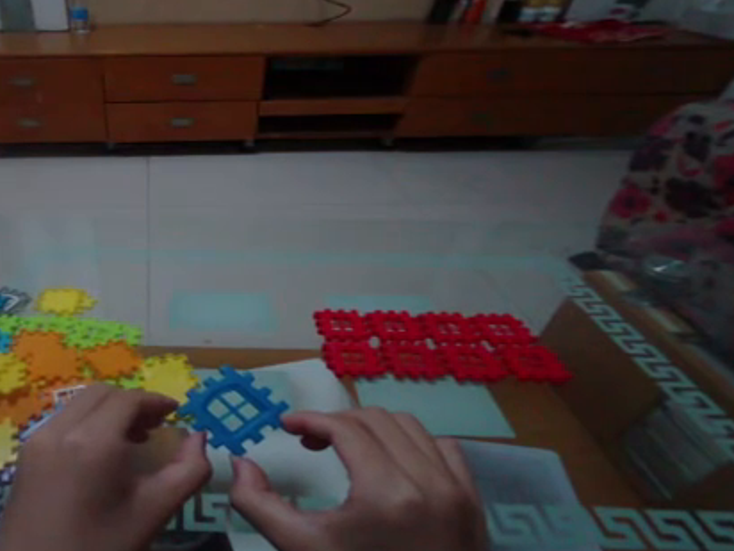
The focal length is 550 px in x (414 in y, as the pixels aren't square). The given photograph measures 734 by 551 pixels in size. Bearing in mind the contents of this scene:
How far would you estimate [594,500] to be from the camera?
0.984m

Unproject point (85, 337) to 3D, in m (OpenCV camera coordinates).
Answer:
(-0.281, 0.089, 0.523)

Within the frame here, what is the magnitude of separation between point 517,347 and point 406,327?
0.106 meters

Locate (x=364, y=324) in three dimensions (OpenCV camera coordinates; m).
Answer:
(-0.008, 0.068, 0.640)

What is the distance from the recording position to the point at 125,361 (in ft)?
1.669

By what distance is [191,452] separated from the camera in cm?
30.2

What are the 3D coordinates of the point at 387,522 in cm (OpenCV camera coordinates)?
(0.4, 13.9, 27.3)

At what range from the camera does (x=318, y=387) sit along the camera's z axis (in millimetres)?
734

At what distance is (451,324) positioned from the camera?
0.676 meters

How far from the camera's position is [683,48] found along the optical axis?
2.157 metres

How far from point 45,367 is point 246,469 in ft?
0.906

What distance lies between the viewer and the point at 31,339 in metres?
0.494

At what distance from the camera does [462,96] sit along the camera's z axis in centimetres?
200.3

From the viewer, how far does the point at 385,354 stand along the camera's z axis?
0.611m
